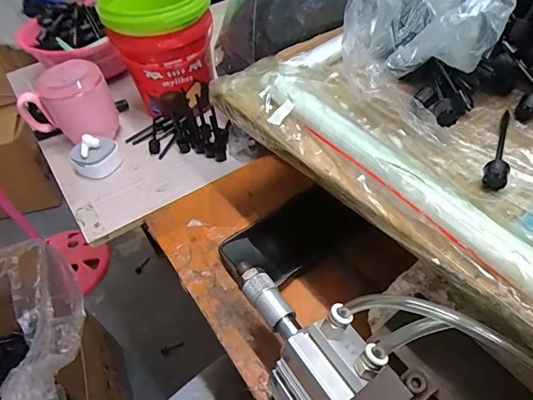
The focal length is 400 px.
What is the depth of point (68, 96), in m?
0.491
